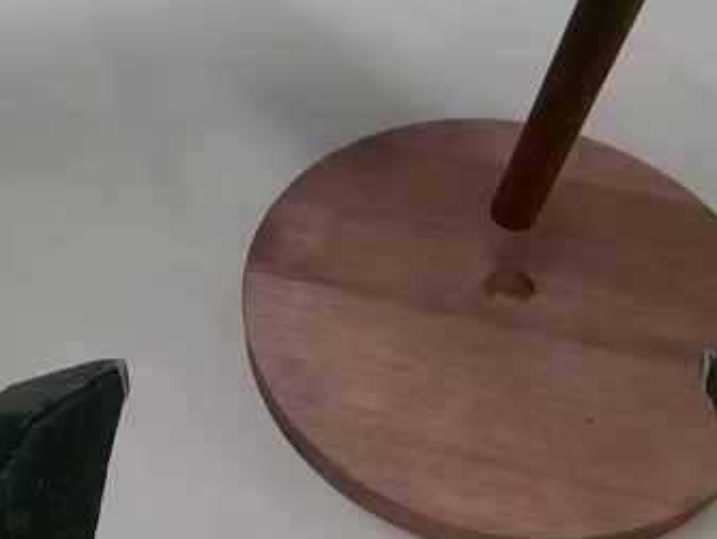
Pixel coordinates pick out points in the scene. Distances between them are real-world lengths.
Measure how far the spot at pixel (207, 123) and the spot at pixel (473, 147) are from each other. Tell me briefly. -> Around 0.088m.
How far away from the viewer does the spot at pixel (155, 106) sit? Tell me briefly. -> 0.288m.
What is the depth value of the spot at pixel (207, 123)? Tell me briefly. -> The depth is 0.283m.
